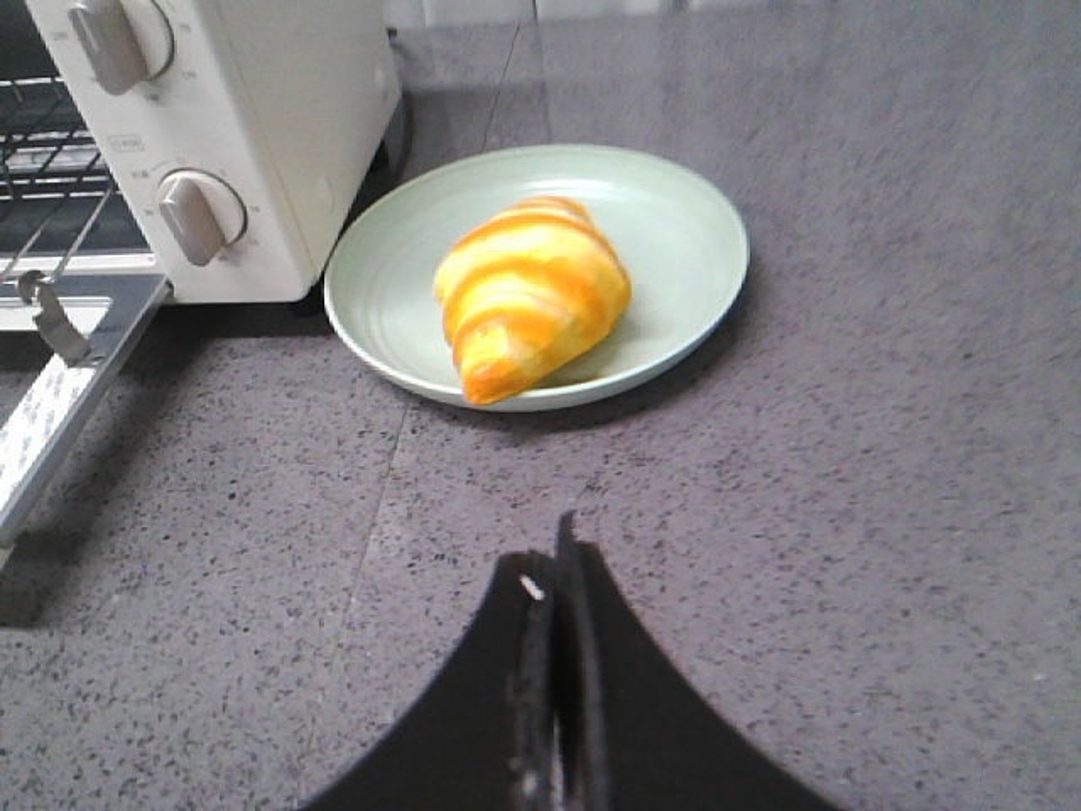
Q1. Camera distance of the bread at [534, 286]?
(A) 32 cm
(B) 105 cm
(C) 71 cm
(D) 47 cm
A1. A

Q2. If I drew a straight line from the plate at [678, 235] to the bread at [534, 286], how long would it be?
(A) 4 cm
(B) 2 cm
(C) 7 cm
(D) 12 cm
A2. D

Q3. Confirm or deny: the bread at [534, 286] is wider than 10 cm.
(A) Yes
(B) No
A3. B

